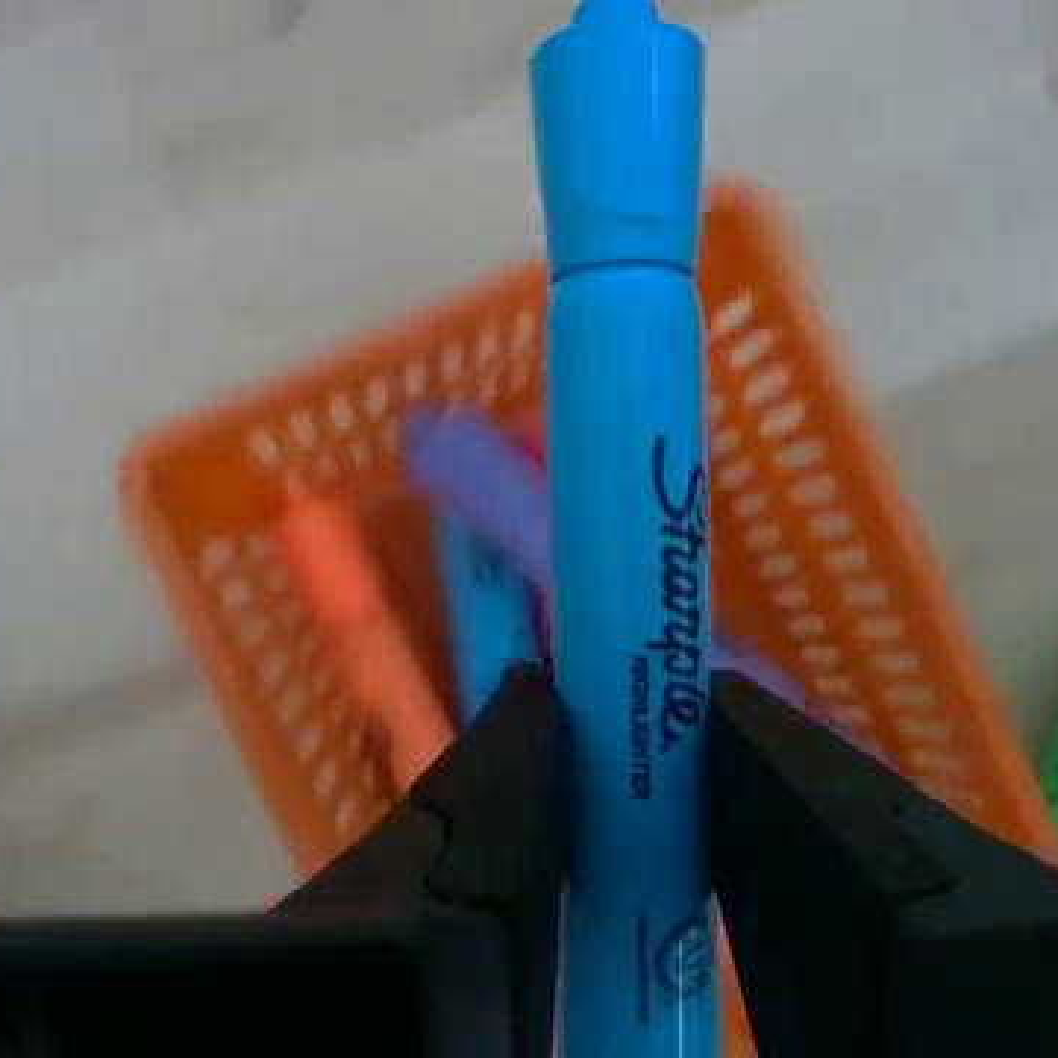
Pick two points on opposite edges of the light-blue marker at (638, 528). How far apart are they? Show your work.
Physical size ≈ 1.4 cm
Edges: (554, 530), (707, 528)
Apparent size = sqrt((707 - 554)^2 + (530 - 528)^2) = 153 px
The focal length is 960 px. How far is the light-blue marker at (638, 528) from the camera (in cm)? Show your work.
Depth = focal length * physical size / apparent size = 960 * 1.4 / 153 = 8.8 cm
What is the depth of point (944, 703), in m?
0.163
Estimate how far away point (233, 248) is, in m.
0.199
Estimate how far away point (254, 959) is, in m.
0.035
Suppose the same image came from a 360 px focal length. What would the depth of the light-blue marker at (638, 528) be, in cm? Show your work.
Depth = focal length * physical size / apparent size = 360 * 1.4 / 153 = 3.3 cm
